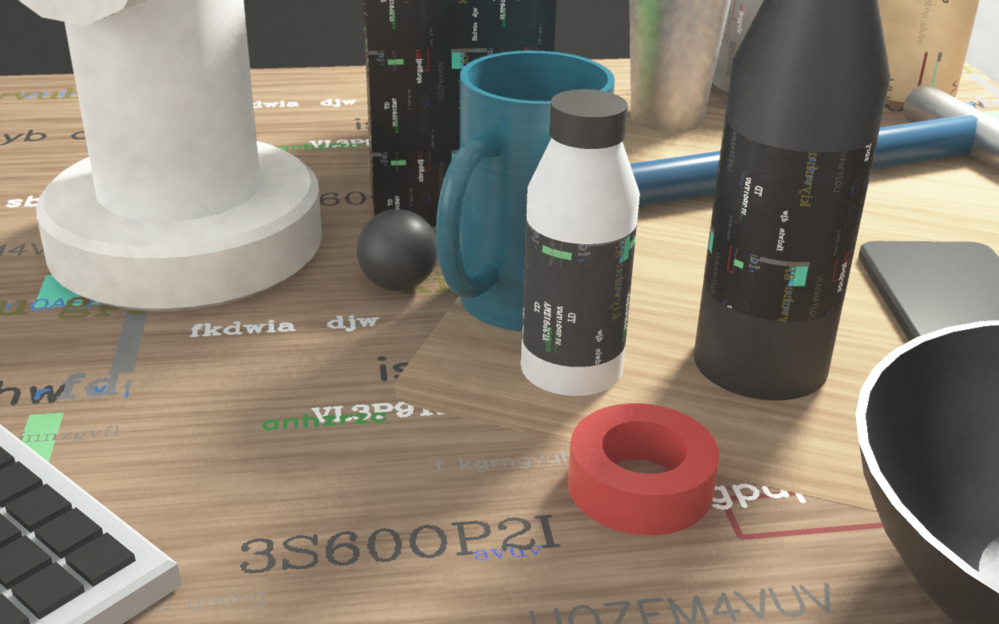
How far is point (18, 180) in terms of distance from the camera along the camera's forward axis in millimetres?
659

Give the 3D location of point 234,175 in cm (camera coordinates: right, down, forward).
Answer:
(-12.9, -6.7, 54.9)

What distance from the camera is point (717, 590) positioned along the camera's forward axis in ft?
1.278

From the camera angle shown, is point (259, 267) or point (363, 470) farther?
point (259, 267)

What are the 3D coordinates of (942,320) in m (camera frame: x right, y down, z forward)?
(0.208, 0.004, 0.530)

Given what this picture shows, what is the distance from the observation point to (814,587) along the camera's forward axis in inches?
15.42

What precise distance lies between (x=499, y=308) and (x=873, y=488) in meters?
0.217

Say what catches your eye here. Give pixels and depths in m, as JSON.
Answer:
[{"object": "ball", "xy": [396, 249], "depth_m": 0.534}, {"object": "bottle", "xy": [579, 248], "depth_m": 0.449}]

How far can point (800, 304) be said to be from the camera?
0.461 m

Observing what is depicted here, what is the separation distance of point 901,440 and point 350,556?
20.2 centimetres

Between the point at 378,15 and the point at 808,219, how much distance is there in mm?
239

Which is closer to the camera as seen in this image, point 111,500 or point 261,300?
point 111,500

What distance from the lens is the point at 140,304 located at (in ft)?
1.744

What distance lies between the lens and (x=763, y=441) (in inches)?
18.18

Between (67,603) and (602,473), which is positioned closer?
(67,603)

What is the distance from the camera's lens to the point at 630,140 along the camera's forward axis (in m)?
0.730

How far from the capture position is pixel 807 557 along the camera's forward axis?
0.405m

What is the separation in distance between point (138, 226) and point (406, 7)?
16.7 cm
